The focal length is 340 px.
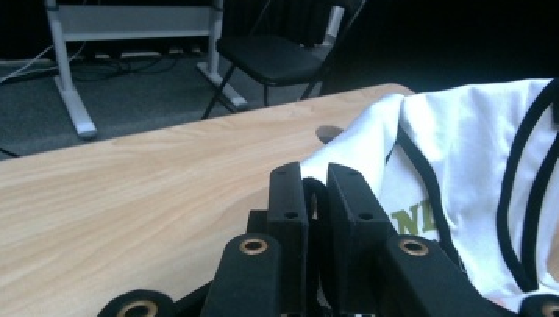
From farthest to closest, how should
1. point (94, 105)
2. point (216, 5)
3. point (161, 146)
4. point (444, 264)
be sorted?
point (216, 5)
point (94, 105)
point (161, 146)
point (444, 264)

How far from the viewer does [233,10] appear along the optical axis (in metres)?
2.025

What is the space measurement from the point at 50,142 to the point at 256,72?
86.0 cm

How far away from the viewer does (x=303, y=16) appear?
7.954 ft

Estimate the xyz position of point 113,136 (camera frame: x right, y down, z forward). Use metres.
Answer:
(-0.694, -0.091, 1.413)

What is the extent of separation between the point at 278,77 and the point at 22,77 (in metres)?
1.304

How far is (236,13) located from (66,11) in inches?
37.12

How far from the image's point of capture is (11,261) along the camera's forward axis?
215mm

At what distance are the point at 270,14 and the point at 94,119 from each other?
1.325 metres

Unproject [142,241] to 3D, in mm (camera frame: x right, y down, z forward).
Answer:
(-100, 61, 247)

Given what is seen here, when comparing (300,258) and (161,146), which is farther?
(161,146)

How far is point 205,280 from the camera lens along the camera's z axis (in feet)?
0.764

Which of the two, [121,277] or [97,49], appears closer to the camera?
[121,277]

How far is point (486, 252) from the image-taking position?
9.40 inches

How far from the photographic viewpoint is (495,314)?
4.9 centimetres

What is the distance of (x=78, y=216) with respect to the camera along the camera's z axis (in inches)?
9.93

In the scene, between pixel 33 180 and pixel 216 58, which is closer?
pixel 33 180

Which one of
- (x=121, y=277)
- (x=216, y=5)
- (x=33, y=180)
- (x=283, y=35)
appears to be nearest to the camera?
(x=121, y=277)

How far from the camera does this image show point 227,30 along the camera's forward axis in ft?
6.798

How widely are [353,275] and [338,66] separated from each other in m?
1.345

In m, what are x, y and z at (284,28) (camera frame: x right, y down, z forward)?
(0.038, -0.910, 2.394)

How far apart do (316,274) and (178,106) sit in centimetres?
170.3

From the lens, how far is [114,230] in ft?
0.818
